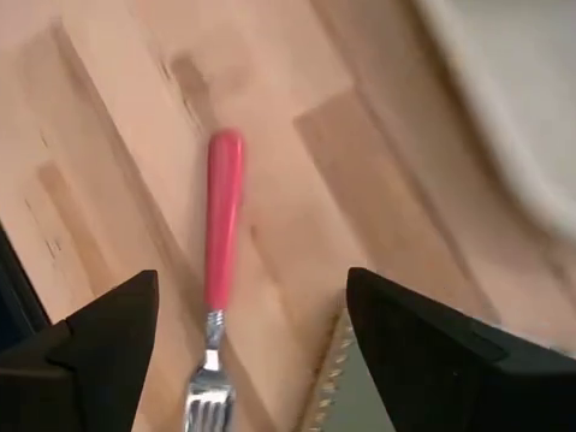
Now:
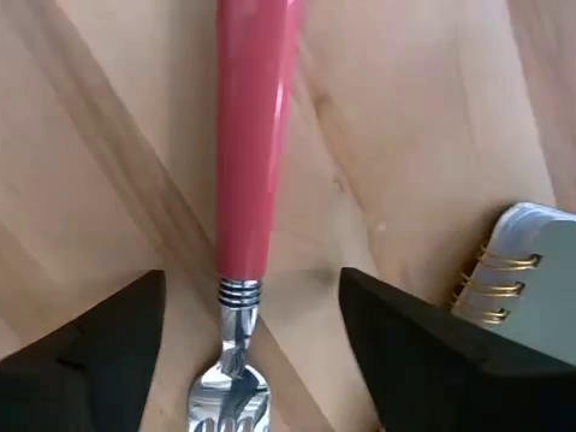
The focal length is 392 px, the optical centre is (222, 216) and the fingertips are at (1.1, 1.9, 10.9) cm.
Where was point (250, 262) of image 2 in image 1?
[224, 302]
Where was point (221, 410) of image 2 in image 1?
[204, 394]
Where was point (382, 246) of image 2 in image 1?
[288, 304]
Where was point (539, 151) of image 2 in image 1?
[362, 257]
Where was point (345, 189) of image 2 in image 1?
[268, 274]
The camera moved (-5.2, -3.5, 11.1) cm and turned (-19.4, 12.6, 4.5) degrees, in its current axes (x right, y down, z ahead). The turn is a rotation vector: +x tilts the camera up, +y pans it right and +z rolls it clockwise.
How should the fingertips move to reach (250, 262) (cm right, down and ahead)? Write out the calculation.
Same point in image 1: (224, 302)
Lens distortion: small
Without the rotation = (224, 302) rotated by (19.4, -12.6, -4.5) degrees = (138, 171)
Disparity in x = 138 - 250 = -112 px
Pixels from centre = 138 - 222 = -84 px
Depth = (focal length * move right - pixels from centre * move ahead) / disparity = (392 * (-5.2) - (-84) * 11.1) / (-112) = (-2038.4 - (-932.4)) / (-112) = -1106 / (-112) = 9.9 cm
Right of the camera = (x - centre x) * depth / focal length = (250 - 222) * 9.9 / 392 = 0.7 cm
Down from the camera = (y - centre y) * depth / focal length = (262 - 216) * 9.9 / 392 = 1.2 cm
From the fingertips = (right, down, depth) - fingertips = (0.7, 1.2, 9.9) - (1.1, 1.9, 10.9) = (-0.4, -0.7, -1.0) cm
Between the fingers? yes
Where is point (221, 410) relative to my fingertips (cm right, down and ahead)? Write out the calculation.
Same point in image 1: (204, 394)
Lens distortion: small
Without the rotation = (204, 394) rotated by (19.4, -12.6, -4.5) degrees = (129, 257)
Disparity in y = 257 - 410 = -153 px
Pixels from centre = 257 - 216 = 41 px
Depth = (focal length * move down - pixels from centre * move ahead) / disparity = (392 * (-3.5) - 41 * 11.1) / (-153) = (-1372 - 455.1) / (-153) = -1827.1 / (-153) = 11.9 cm
Right of the camera = (x - centre x) * depth / focal length = (221 - 222) * 11.9 / 392 = 0.0 cm
Down from the camera = (y - centre y) * depth / focal length = (410 - 216) * 11.9 / 392 = 5.9 cm
From the fingertips = (right, down, depth) - fingertips = (0.0, 5.9, 11.9) - (1.1, 1.9, 10.9) = (-1.1, 4.0, 1.0) cm
Between the fingers? no
